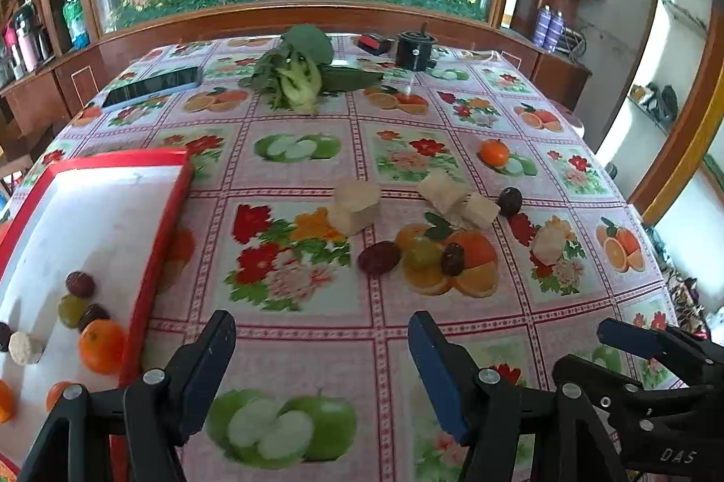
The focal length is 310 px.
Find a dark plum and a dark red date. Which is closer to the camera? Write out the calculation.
Dark plum: pixel (510, 201), depth ≈ 23.8 cm
Dark red date: pixel (379, 256), depth ≈ 20.2 cm
Compare the depths: 20.2 < 23.8
Closer: dark red date
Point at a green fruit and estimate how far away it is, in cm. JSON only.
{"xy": [72, 311], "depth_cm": 15.9}
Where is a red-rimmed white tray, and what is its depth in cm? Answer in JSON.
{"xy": [165, 221], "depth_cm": 19.9}
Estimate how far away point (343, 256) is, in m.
0.220
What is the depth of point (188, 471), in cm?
12.4
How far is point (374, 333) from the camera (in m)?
0.185
